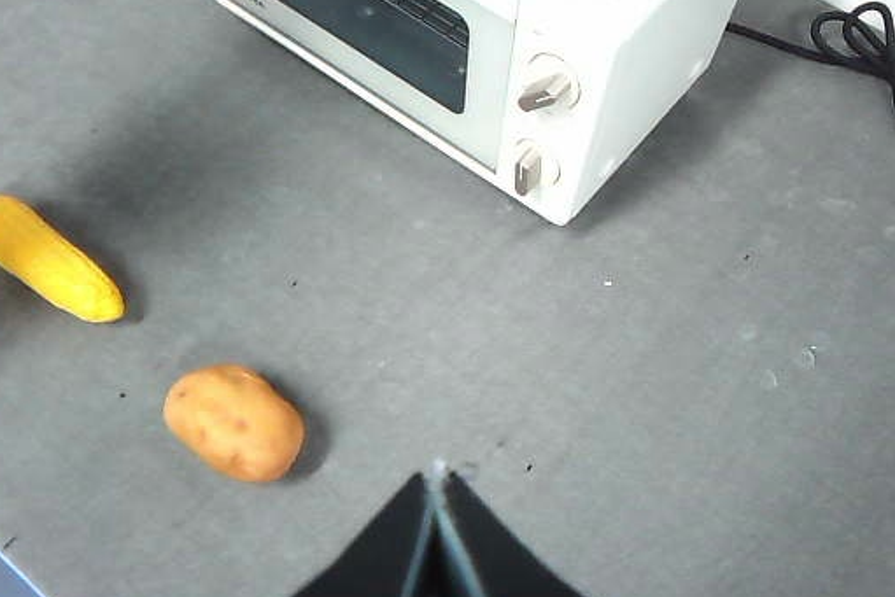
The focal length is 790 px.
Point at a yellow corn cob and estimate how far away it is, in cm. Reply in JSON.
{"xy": [44, 259], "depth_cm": 54.3}
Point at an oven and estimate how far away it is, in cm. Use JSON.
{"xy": [564, 27], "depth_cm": 43.9}
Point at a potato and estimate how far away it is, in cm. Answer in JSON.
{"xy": [233, 422], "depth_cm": 47.7}
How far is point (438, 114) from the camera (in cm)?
58.2
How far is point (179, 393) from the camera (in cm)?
49.4
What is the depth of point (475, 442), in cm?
53.3
